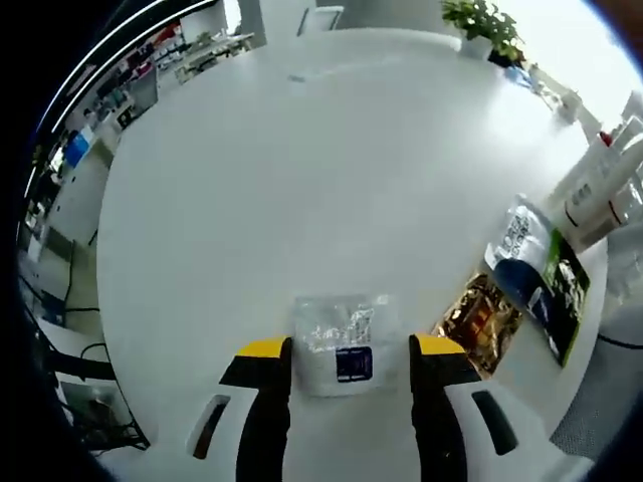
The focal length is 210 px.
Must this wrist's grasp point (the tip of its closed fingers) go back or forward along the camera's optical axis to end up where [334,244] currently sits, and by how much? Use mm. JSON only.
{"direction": "forward", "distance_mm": 24}

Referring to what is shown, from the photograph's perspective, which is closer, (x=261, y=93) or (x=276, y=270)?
(x=276, y=270)

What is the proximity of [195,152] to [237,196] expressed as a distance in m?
0.128

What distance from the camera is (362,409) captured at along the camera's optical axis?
10.2 cm

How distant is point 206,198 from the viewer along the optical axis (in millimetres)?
171

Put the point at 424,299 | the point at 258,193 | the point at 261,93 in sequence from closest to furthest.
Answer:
the point at 424,299 → the point at 258,193 → the point at 261,93

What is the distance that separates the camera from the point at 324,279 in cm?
13.8

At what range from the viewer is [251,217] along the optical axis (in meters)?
0.159

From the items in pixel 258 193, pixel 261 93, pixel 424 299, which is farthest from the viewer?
pixel 261 93

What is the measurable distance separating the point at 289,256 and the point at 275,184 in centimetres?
7.0

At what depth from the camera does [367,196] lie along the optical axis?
16.4cm

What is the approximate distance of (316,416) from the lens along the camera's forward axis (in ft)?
0.330

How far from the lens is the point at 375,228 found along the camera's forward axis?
15.3cm

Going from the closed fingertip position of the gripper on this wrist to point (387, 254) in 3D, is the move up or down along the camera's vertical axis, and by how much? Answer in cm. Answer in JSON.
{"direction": "up", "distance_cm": 4.5}

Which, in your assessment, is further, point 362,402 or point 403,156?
point 403,156

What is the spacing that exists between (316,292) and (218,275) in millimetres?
77

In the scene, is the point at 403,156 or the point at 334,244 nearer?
the point at 334,244

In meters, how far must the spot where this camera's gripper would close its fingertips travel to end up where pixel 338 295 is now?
0.021

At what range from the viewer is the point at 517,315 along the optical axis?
0.119 meters

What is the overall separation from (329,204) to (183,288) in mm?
139

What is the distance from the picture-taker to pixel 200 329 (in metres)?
0.122

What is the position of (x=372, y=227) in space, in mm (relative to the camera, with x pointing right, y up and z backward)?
(22, 14, -153)

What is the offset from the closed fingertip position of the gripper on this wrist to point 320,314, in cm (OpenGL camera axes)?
(-1.0, 0.8, -0.4)

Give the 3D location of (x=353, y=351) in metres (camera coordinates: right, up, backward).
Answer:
(0.007, -0.064, -0.119)

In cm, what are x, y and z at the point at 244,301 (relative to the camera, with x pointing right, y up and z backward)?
(-6.7, -3.8, -13.2)

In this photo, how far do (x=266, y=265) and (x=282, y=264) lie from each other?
1.2 cm
